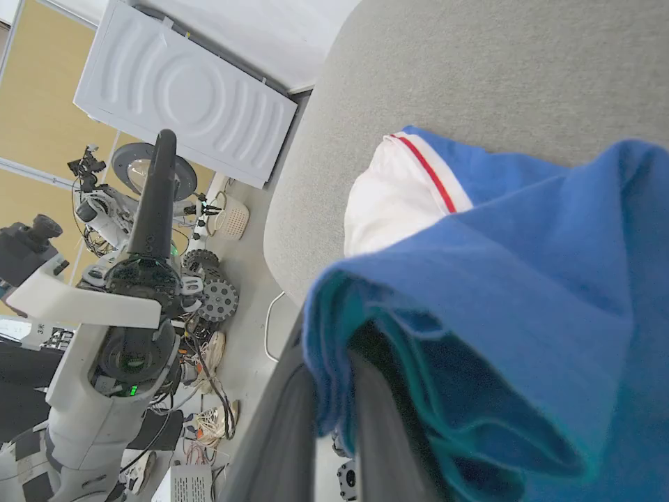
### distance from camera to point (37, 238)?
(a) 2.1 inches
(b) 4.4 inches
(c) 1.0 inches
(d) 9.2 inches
d

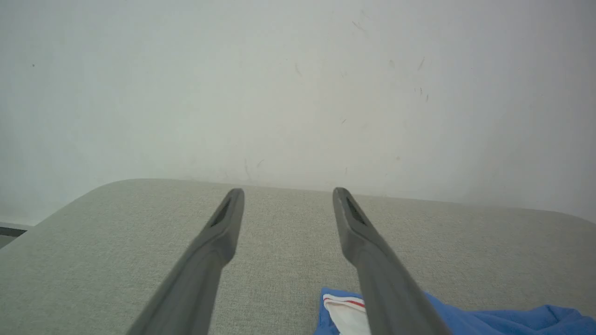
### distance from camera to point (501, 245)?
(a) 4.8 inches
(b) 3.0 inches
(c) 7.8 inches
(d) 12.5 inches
d

